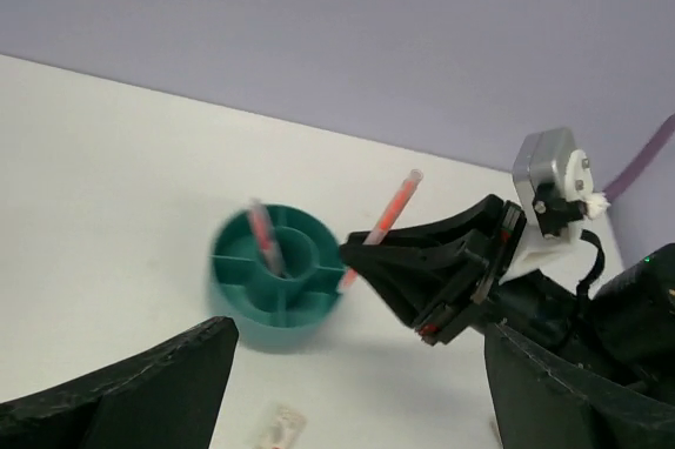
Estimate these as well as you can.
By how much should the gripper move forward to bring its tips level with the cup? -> 0.212 meters
